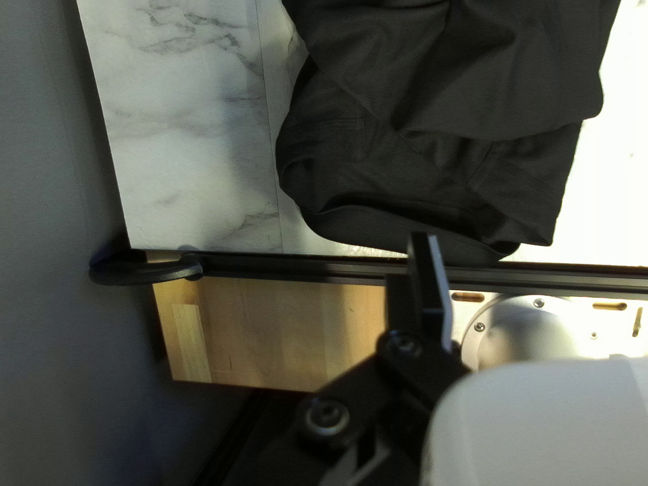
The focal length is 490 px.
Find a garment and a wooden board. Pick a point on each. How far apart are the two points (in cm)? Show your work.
Garment: pixel (447, 92), depth: about 33.3 cm
Wooden board: pixel (258, 333), depth: about 50.6 cm
Difference in the image plane: about 25.6 cm
Depth difference = 50.6 - 33.3 = 17.3 cm
Straight-line distance = sqrt(difference in the image plane^2 + depth difference^2) = sqrt(25.6^2 + 17.3^2) = 30.9 cm
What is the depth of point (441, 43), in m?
0.339
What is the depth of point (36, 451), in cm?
42.6
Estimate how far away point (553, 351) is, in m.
0.353
